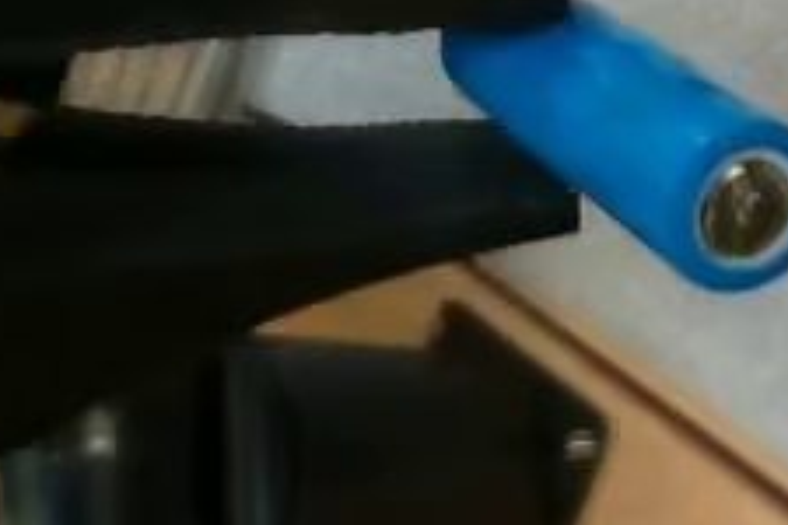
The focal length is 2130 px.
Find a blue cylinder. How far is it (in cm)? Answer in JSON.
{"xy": [712, 180], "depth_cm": 20.6}
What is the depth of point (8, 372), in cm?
22.9
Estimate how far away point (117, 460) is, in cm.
48.9
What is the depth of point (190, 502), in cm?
50.3
